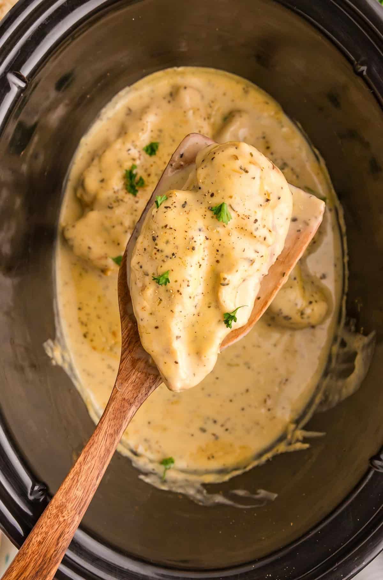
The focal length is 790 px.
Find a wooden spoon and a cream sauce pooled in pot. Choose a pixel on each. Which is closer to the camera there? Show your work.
Wooden spoon: at (293, 239), depth ≈ 39.0 cm
Cream sauce pooled in pot: at (244, 369), depth ≈ 46.8 cm
Comparison: 39.0 < 46.8
Closer to the camera: wooden spoon
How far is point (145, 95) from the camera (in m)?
0.46
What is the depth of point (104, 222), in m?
0.45
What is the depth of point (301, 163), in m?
0.47
